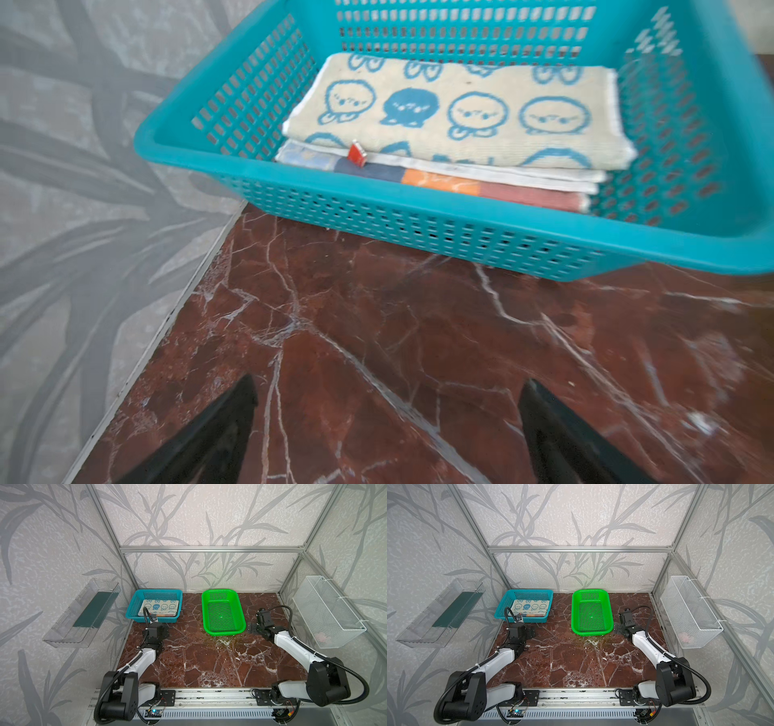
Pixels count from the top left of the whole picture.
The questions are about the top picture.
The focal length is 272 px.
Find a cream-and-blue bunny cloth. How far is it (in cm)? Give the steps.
Position in the image: (460, 113)
Edges: (300, 103), (620, 120)
Apparent span = √((620 - 300)² + (120 - 103)²) = 320 px
Real span ≈ 26.3 cm
Distance = focal length · real span / apparent span = 272 · 26.3 / 320 = 22.4 cm
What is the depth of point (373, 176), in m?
0.234
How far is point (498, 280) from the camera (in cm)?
21.1
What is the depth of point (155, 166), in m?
0.259
